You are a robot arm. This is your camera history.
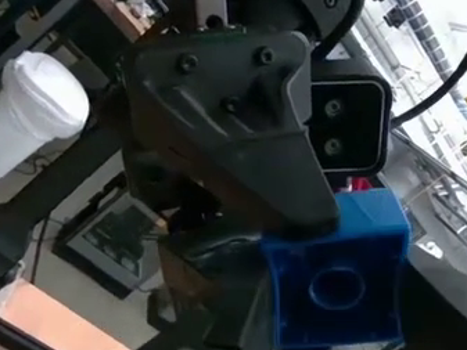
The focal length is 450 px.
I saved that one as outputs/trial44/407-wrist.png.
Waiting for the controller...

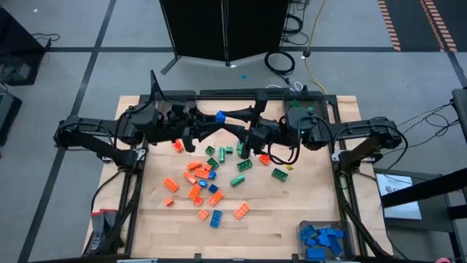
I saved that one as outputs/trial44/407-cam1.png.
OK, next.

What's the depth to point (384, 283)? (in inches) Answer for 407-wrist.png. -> 3.8 inches
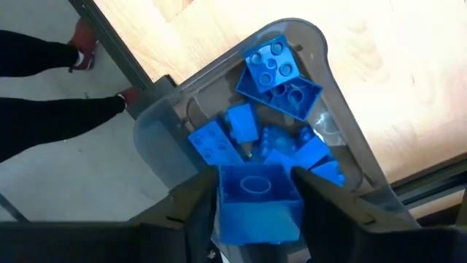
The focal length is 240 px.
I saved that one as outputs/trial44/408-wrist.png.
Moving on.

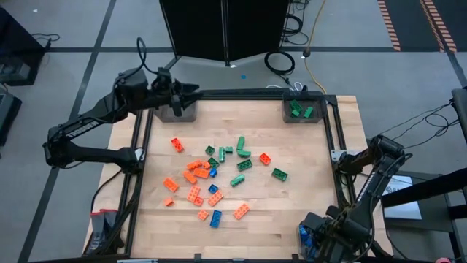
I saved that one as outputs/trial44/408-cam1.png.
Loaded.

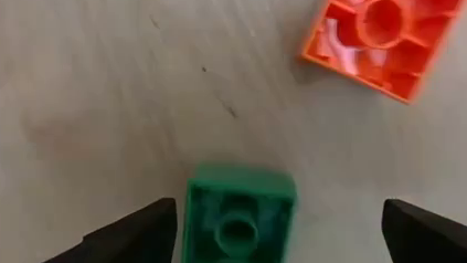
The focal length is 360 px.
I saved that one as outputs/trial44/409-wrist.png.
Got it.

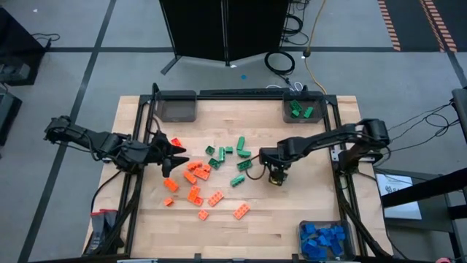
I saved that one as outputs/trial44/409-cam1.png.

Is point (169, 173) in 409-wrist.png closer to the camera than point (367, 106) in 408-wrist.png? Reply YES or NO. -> YES
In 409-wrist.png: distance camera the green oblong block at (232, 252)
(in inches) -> 3.8 inches
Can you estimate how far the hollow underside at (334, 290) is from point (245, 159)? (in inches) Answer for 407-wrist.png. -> 1.5 inches
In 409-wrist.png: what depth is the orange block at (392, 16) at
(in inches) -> 3.4 inches
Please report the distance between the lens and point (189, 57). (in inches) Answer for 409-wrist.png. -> 4.5 inches
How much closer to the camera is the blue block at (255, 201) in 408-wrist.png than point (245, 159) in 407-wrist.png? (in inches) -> 1.1 inches
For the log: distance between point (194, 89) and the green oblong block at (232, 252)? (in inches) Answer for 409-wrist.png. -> 2.0 inches
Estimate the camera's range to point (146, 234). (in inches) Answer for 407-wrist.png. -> 89.4 inches
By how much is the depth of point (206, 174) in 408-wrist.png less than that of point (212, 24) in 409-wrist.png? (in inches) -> 0.8 inches
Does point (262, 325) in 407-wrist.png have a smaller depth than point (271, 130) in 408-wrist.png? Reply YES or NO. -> YES
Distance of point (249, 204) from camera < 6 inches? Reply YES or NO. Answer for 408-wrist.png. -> YES
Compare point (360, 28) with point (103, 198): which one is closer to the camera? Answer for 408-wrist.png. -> Point (360, 28)
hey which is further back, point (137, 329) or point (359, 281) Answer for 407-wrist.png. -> Point (137, 329)
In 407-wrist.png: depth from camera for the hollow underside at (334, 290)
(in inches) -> 4.0 inches
